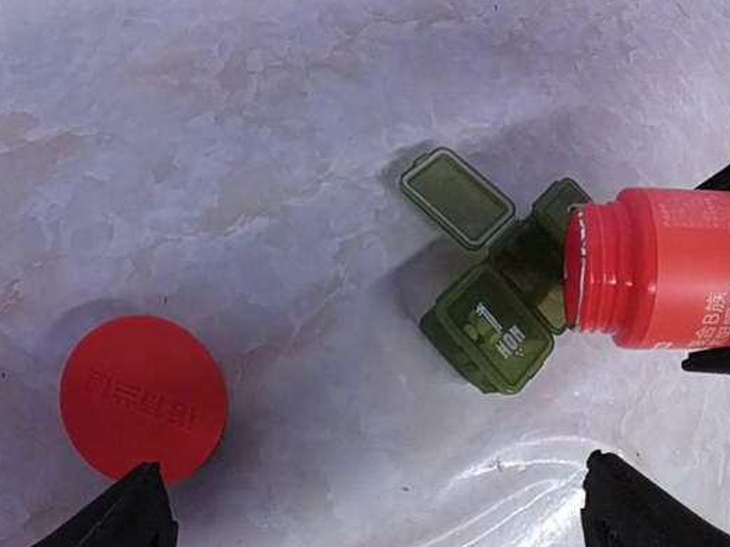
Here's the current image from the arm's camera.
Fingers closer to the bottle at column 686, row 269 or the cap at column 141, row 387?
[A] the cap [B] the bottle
[A]
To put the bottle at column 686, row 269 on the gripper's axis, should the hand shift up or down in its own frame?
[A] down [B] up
[B]
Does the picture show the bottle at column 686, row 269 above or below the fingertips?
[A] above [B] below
[A]
